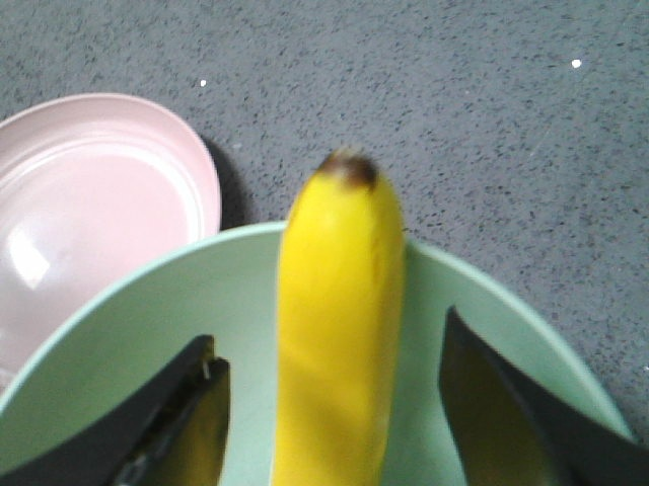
Distance from the jaw tips to the plate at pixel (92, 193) along the approach axis?
A) 43.9 cm
B) 96.1 cm
C) 20.1 cm
C
For alignment with the banana, how should the TCP move across and up or down in its own frame? Answer in centimeters.
0.2 cm right, 0.3 cm up
The plate sideways from the fingers: how far?
A) 14.6 cm right
B) 14.6 cm left
B
Forward distance along the gripper's pointing direction, fingertips to the banana? Answer in centimeters.
2.5 cm
Does the extended centerline of the gripper come within 4 cm of the bowl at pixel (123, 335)?
A) Yes
B) No
B
